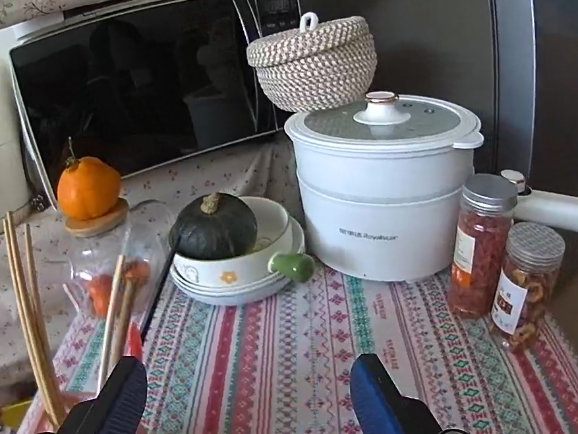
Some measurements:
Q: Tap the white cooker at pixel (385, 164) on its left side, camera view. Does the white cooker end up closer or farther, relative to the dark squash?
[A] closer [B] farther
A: B
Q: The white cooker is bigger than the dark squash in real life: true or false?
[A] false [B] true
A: B
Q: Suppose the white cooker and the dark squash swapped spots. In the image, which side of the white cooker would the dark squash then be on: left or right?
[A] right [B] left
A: A
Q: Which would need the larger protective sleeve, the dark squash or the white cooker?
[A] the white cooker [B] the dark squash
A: A
